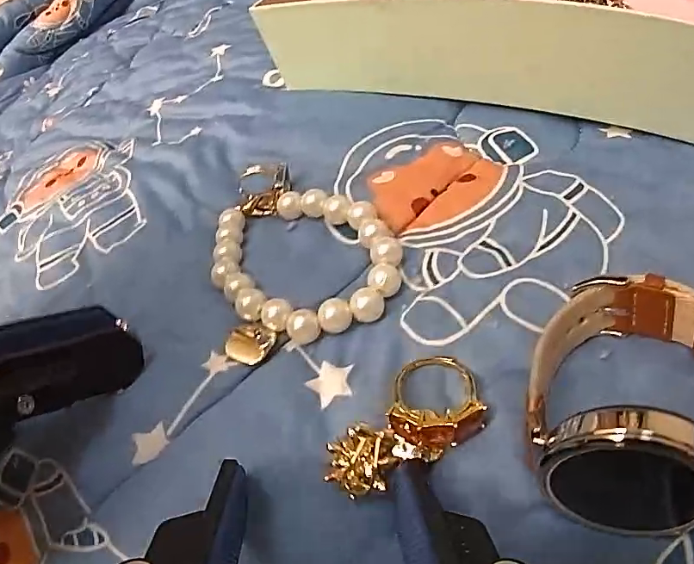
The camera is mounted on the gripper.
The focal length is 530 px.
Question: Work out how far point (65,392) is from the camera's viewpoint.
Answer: 12.6 centimetres

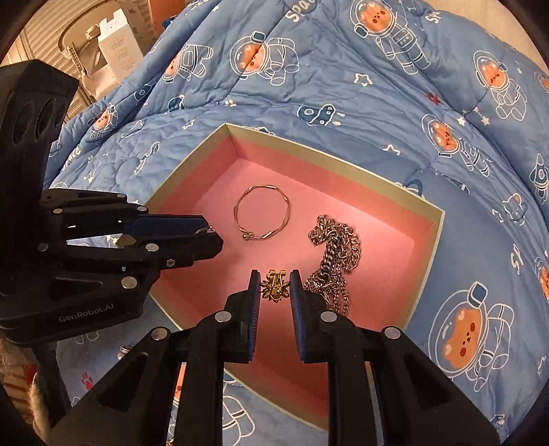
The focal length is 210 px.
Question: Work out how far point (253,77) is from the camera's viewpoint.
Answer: 25.9 centimetres

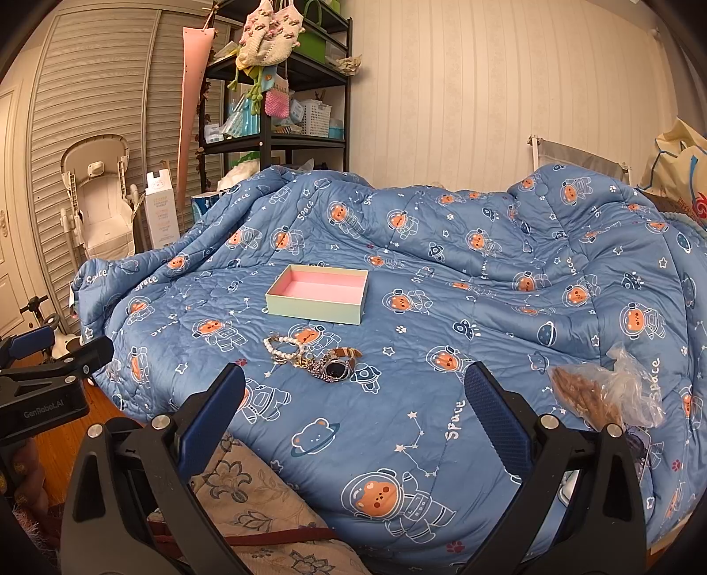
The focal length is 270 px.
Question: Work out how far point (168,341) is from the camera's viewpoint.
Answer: 43.2 centimetres

